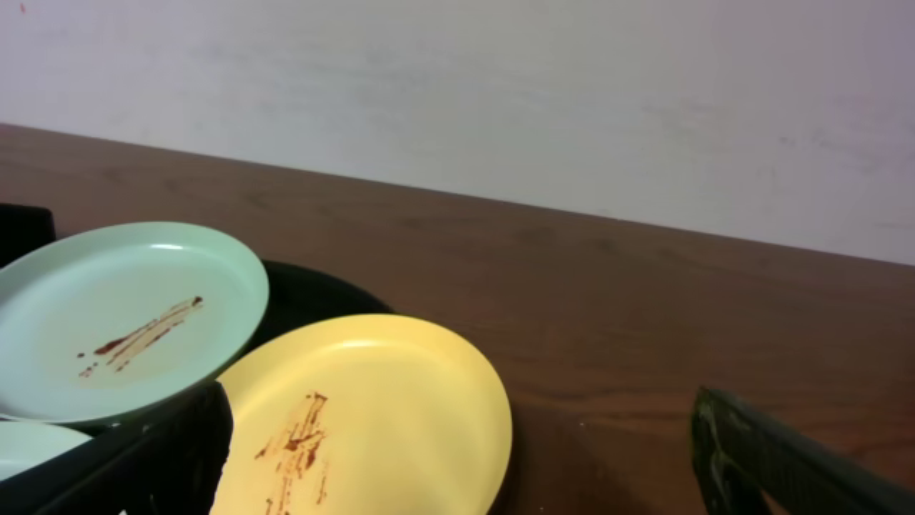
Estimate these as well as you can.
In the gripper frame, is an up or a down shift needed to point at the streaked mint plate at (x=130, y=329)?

Down.

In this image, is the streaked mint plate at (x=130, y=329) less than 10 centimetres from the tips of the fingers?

Nope.

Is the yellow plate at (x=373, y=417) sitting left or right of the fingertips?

Left.

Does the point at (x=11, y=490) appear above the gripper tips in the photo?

Nope.

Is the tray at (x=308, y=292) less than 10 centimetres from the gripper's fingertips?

Nope.

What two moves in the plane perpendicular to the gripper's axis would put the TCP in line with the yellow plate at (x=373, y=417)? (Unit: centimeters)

Left: 4.8 centimetres and down: 13.1 centimetres.

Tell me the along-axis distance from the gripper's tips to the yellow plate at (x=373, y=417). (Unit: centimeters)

13.9 centimetres.

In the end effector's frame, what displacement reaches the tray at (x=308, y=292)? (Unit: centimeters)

Left: 12.1 centimetres, down: 11.5 centimetres and forward: 26.1 centimetres.

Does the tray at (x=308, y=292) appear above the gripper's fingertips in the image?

Yep.

